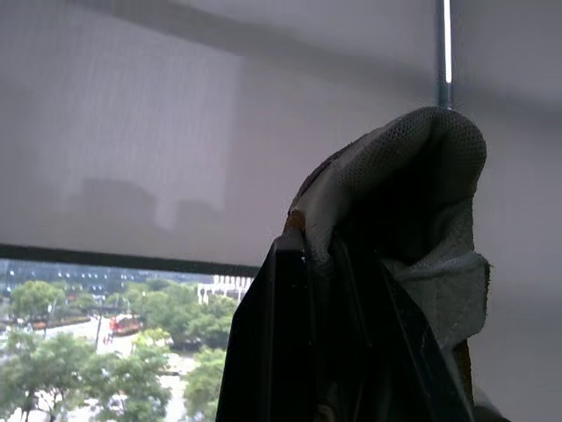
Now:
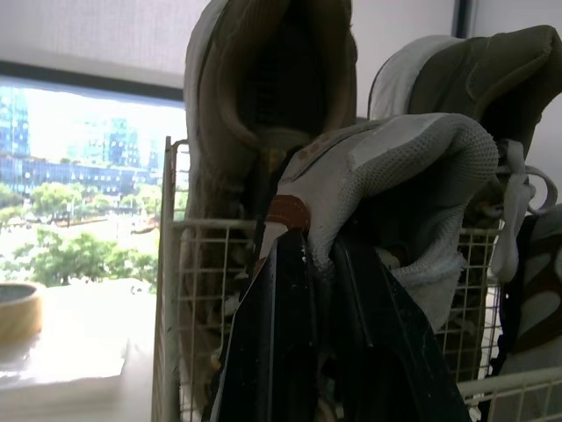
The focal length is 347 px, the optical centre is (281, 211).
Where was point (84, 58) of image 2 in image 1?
[106, 245]
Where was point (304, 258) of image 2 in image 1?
on the gripper
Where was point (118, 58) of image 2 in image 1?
[138, 242]
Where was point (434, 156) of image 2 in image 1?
on the gripper
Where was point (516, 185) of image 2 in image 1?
out of view
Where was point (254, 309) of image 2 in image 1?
on the gripper
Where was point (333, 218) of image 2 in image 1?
moved
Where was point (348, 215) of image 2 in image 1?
on the gripper
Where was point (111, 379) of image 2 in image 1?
out of view
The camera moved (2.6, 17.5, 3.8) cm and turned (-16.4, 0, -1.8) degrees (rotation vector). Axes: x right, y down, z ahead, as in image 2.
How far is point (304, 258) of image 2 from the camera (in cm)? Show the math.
Match in image 1: it moves with the camera, so can't triangulate
Estimated depth: about 7.5 cm
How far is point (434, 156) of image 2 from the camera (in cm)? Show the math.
Match in image 1: it moves with the camera, so can't triangulate
Estimated depth: about 8.2 cm
